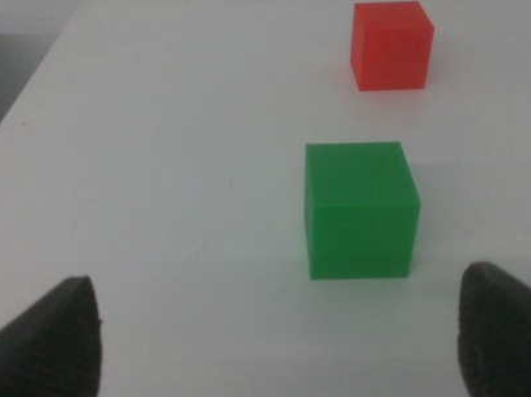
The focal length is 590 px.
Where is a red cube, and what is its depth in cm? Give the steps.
Pixel: (391, 24)
Edge pixels: (392, 3), (392, 89)
Apparent size = 89 − 3 = 86 px
Real size ≈ 6.5 cm
Depth = focal length × real size / apparent size = 590 × 6.5 / 86 = 44.6 cm
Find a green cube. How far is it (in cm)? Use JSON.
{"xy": [362, 199], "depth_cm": 26.7}
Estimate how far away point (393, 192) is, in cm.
26.9
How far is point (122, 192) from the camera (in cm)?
36.3
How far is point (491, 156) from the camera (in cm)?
38.3
